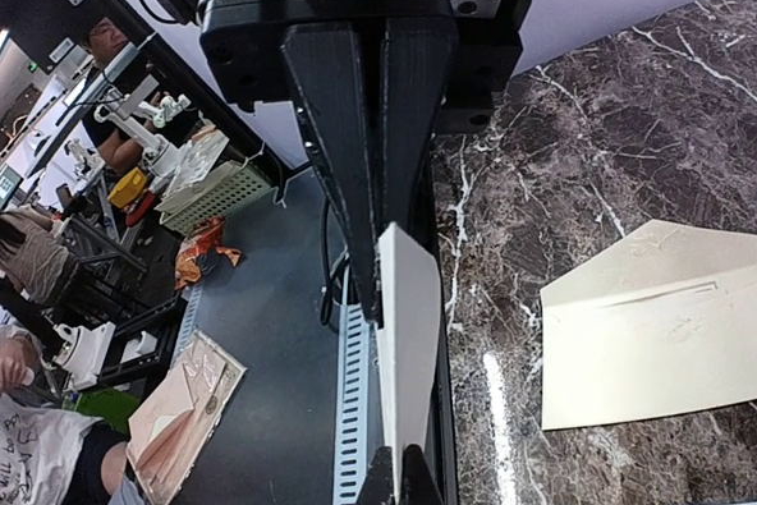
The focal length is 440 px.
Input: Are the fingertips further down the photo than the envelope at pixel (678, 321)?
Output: yes
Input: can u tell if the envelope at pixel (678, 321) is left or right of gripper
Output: right
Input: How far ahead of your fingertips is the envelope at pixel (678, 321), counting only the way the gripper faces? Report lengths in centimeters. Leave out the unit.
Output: 17.4
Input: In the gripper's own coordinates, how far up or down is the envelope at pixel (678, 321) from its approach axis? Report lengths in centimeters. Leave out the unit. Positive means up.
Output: -9.6
